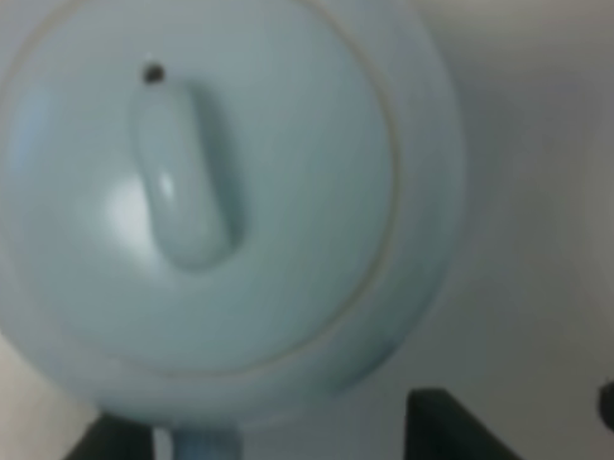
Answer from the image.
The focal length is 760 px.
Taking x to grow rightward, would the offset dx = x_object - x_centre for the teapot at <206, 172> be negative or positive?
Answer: Negative.
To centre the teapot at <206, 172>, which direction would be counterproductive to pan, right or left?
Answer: Right.
